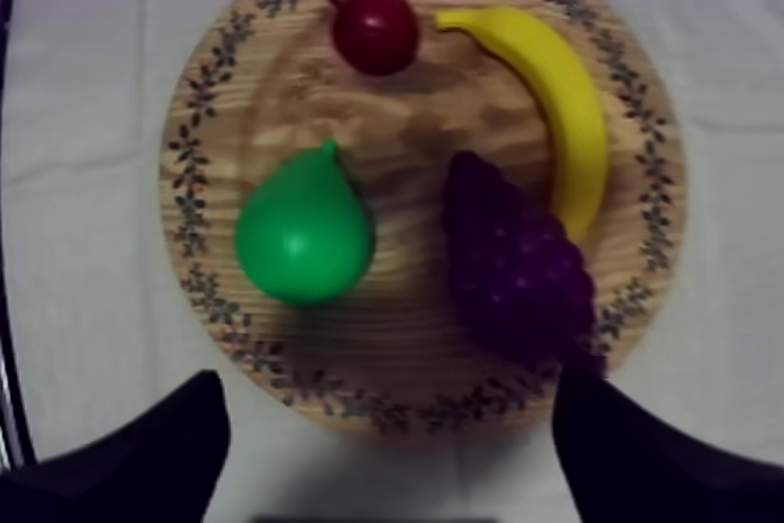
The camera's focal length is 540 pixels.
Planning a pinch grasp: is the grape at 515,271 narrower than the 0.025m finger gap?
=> no
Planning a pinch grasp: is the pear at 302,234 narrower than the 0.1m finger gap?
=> yes
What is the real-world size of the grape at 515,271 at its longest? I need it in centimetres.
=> 11.1cm
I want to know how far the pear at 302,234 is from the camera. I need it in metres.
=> 0.231m
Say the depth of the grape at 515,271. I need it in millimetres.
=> 244mm
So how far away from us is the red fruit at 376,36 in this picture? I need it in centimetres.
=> 25.9cm
